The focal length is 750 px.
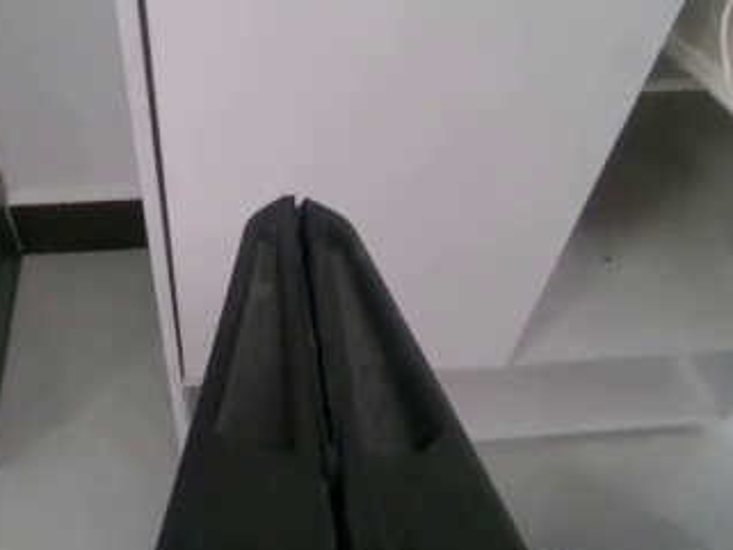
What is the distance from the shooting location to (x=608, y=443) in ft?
2.303

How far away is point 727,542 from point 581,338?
0.223 m

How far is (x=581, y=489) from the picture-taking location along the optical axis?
26.35 inches

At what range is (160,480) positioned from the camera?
2.012ft

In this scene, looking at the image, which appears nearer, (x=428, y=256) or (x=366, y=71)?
(x=366, y=71)

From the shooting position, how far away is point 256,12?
12.74 inches

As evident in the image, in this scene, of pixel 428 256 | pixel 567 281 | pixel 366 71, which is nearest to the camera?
pixel 366 71

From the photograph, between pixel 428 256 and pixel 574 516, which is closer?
pixel 428 256

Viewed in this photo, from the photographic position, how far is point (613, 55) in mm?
378

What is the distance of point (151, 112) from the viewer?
35.9 centimetres

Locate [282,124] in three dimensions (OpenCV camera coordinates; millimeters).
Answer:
(-43, -76, 374)

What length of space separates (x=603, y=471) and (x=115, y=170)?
519 mm

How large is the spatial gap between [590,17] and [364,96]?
0.107m

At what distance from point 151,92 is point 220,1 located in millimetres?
62

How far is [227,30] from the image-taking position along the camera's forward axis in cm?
32.8

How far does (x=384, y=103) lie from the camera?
1.230 ft

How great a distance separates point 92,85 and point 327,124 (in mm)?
345

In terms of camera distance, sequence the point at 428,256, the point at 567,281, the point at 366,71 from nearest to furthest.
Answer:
the point at 366,71 < the point at 428,256 < the point at 567,281

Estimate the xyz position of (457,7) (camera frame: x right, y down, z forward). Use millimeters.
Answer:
(39, -119, 341)

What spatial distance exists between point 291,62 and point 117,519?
419 millimetres

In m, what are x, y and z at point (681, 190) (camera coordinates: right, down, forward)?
(0.267, -0.074, 0.696)

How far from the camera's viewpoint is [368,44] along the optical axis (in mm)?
346

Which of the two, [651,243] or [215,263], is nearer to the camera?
[215,263]
